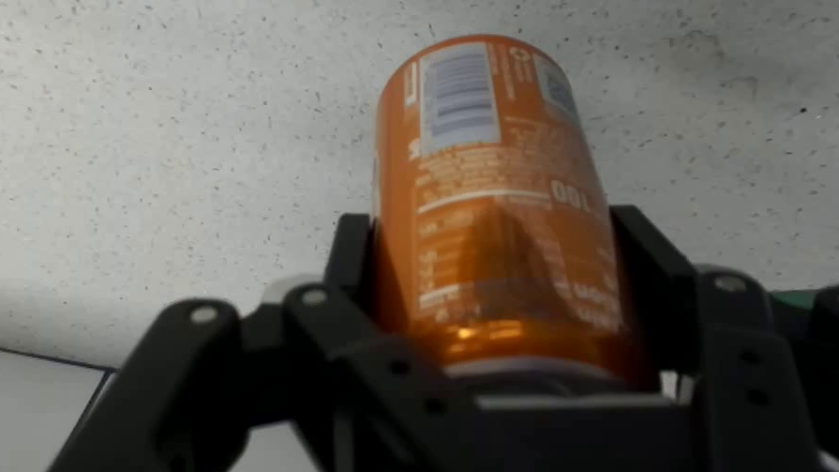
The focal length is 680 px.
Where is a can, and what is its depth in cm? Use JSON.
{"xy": [498, 281], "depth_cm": 12.4}
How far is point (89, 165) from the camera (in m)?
0.417
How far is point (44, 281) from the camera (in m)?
0.490
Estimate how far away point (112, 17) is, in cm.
35.3
